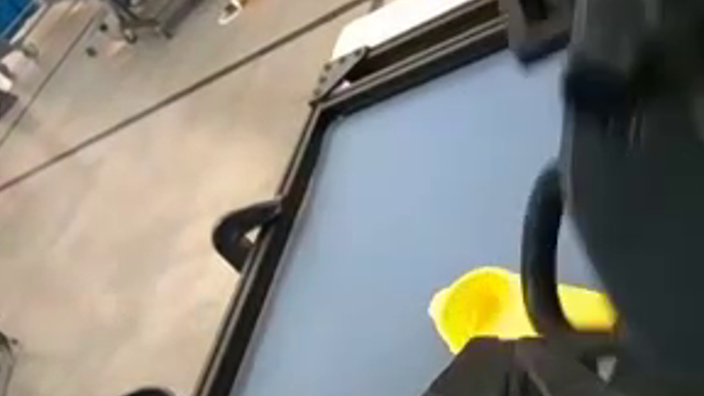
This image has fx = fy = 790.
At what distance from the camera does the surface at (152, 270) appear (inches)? roughly 120.1in
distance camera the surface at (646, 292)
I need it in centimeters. roughly 14.1cm
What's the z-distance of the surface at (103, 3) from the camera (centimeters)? roughly 526.6cm
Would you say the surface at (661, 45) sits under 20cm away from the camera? yes
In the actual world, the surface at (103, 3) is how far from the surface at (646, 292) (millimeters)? roughly 5514mm
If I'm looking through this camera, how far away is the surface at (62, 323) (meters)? roughly 3.270m
